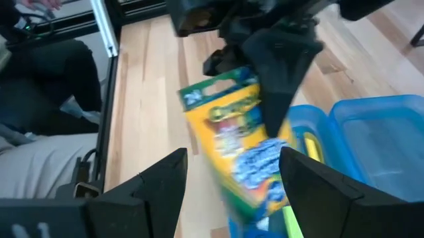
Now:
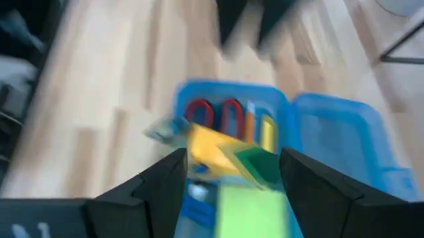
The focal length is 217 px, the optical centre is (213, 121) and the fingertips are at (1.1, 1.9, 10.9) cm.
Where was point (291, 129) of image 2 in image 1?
[337, 140]
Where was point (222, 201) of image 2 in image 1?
[289, 226]
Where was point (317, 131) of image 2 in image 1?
[365, 134]
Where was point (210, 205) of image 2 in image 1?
[279, 233]
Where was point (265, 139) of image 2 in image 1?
[311, 154]
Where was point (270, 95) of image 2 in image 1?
[307, 113]
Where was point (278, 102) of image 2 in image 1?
[317, 117]
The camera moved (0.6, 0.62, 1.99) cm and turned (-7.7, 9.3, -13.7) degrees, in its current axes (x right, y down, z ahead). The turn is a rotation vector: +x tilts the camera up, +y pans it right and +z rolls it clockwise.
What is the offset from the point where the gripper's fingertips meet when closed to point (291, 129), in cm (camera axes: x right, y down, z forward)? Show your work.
Same point in image 1: (337, 140)
Lens distortion: small
Without the rotation = (337, 140) rotated by (7.7, -9.3, 13.7) degrees = (289, 133)
Shift in y = 133 − 129 = 4 px, too small to triangulate
Depth ≈ 26.3 cm
Right of the camera = (x − centre x) × depth ÷ focal length = (291 − 213) × 26.3 ÷ 217 = 9.5 cm
Down from the camera = (y − centre y) × depth ÷ focal length = (129 − 121) × 26.3 ÷ 217 = 1.0 cm
From the fingertips = (right, down, depth) − fingertips = (9.5, 1.0, 26.3) − (1.1, 1.9, 10.9) = (8.4, -0.9, 15.4) cm
Between the fingers? no
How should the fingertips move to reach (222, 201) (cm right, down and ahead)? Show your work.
Same point in image 1: (289, 226)
Lens distortion: small
Without the rotation = (289, 226) rotated by (7.7, -9.3, 13.7) degrees = (227, 199)
Shift in x = 227 − 222 = 5 px, too small to triangulate
Depth ≈ 21.6 cm
Right of the camera = (x − centre x) × depth ÷ focal length = (222 − 213) × 21.6 ÷ 217 = 0.9 cm
Down from the camera = (y − centre y) × depth ÷ focal length = (201 − 121) × 21.6 ÷ 217 = 8.0 cm
From the fingertips = (right, down, depth) − fingertips = (0.9, 8.0, 21.6) − (1.1, 1.9, 10.9) = (-0.2, 6.1, 10.7) cm
Between the fingers? no
